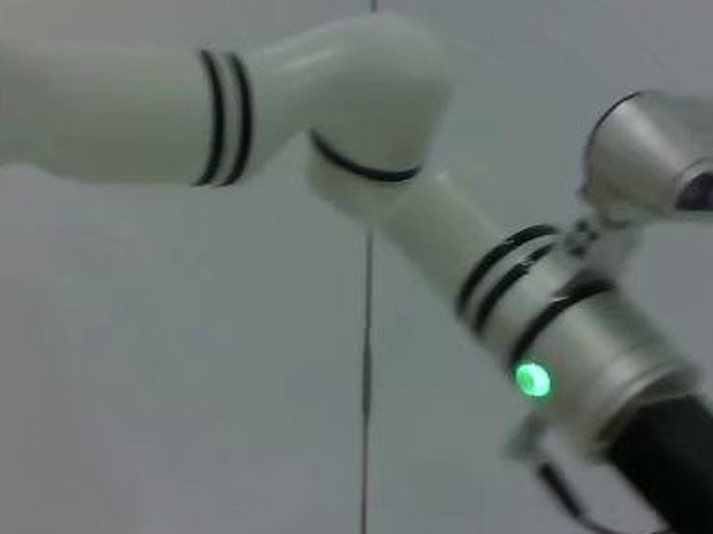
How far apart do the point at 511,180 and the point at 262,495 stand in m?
0.28

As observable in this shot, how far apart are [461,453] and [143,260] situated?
26.0cm

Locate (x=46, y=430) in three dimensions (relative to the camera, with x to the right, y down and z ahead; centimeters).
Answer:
(-21.5, 11.4, 79.2)

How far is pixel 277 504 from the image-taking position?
803 millimetres

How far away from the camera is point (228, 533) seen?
0.80 m

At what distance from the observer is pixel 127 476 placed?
0.80 m

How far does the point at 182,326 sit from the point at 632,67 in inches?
14.00

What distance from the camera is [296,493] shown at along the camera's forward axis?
0.80 m

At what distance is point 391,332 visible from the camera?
2.622 ft

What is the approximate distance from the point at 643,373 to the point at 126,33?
43.0 cm

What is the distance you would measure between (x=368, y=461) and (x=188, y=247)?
0.643ft

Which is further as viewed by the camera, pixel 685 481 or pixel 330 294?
pixel 330 294

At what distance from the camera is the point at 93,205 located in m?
0.78

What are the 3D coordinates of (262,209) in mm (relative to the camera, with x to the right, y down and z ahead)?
(-65, -40, 789)

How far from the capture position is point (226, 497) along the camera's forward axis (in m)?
0.80

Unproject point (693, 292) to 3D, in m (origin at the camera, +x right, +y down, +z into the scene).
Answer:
(0.234, 0.018, 0.808)

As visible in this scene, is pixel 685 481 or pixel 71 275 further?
pixel 71 275

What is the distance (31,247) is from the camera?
0.78m

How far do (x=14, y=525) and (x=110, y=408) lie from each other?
0.11 meters

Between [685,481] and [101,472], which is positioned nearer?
[685,481]

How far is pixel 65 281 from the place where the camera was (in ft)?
2.58
